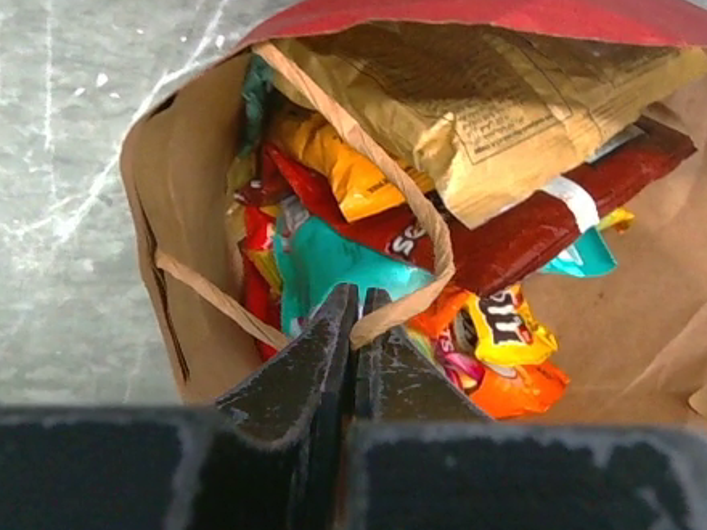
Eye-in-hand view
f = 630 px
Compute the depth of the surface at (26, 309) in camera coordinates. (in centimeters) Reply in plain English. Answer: It's about 37.2cm away.
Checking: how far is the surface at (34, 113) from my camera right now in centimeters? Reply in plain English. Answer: Its depth is about 33.4cm.
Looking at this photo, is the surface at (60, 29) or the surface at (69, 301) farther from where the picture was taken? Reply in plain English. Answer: I think the surface at (69, 301).
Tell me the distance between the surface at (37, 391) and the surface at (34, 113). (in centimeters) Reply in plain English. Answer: Approximately 16.8cm.
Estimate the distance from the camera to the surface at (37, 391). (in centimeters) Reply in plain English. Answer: 39.4cm from the camera.
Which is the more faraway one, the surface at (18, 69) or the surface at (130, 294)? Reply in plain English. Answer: The surface at (130, 294) is further away.
